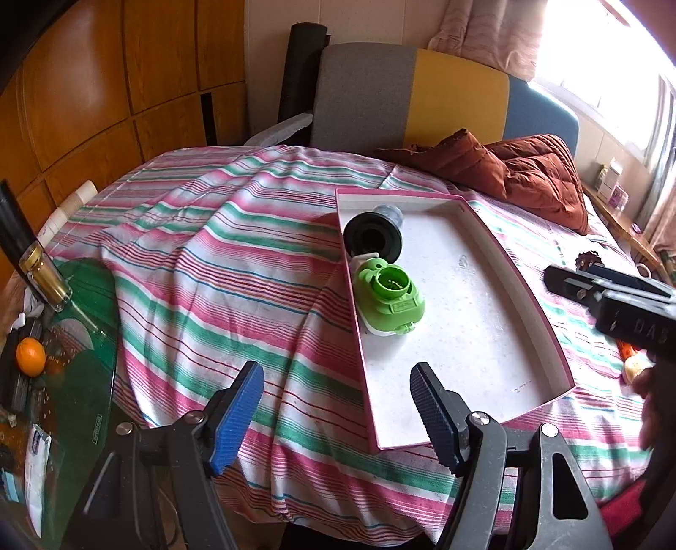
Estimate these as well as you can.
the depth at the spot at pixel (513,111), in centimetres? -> 61.4 centimetres
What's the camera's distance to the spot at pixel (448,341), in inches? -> 8.2 inches
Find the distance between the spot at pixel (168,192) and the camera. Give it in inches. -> 14.7 inches
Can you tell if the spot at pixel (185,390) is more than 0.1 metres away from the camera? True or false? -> True
